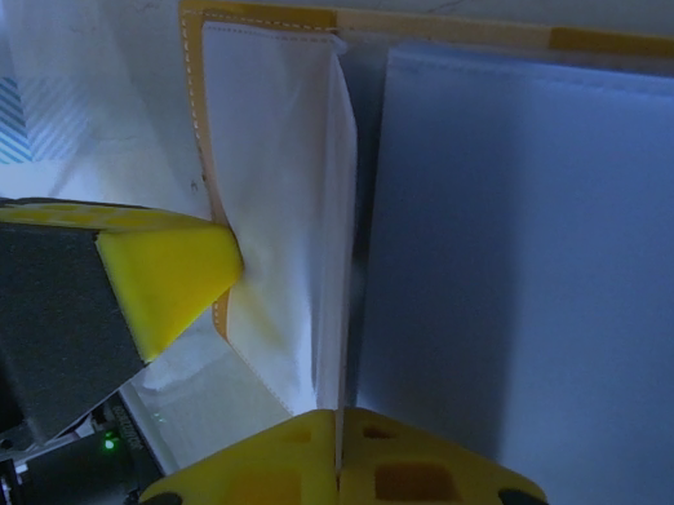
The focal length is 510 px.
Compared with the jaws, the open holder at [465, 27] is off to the right.
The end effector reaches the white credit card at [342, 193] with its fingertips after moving 0.1cm to the right, 3.9cm up and 2.3cm forward.
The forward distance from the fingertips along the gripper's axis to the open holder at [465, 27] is 1.4cm.
